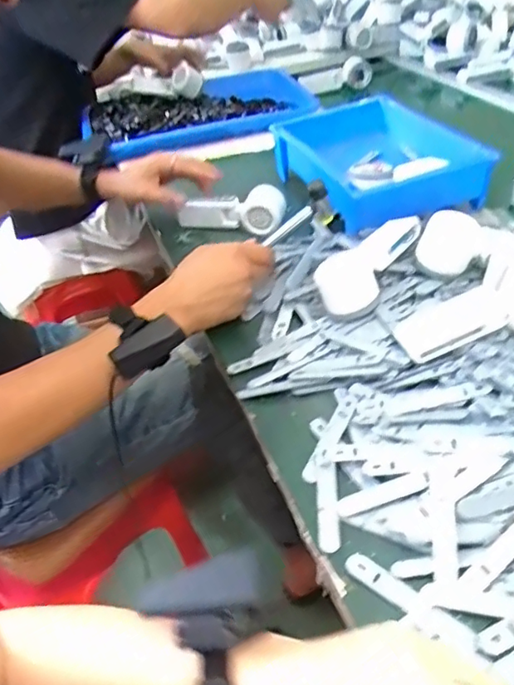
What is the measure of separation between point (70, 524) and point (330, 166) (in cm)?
69.3

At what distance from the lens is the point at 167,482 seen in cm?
85.9

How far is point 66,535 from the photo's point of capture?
0.766 metres

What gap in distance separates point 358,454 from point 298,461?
0.169 ft

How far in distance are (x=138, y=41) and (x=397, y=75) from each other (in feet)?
2.371

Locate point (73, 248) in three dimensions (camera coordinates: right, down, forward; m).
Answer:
(-0.435, -0.222, 1.309)

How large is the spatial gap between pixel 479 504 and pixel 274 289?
34.7 cm

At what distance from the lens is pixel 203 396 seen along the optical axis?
74.7 cm

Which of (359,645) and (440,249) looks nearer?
(359,645)

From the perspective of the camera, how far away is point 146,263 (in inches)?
54.33

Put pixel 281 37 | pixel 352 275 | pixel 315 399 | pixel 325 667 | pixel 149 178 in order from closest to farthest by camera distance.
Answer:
1. pixel 325 667
2. pixel 315 399
3. pixel 352 275
4. pixel 149 178
5. pixel 281 37

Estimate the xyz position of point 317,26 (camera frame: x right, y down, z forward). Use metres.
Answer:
(0.173, -0.902, 1.572)

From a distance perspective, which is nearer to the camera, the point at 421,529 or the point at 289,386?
the point at 421,529

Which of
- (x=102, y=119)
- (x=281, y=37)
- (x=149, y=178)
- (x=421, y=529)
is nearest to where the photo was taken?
(x=421, y=529)

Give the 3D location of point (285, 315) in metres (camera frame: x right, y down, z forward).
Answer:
(0.032, -0.030, 0.627)

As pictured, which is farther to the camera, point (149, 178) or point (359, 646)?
point (149, 178)

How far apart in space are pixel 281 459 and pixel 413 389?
14.2cm

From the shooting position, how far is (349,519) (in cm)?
42.4

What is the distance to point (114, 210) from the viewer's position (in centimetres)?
123.5

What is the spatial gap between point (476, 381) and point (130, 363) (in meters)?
0.316

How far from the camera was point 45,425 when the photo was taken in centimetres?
51.7

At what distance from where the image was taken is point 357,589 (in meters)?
0.386

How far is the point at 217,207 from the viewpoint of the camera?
802 millimetres
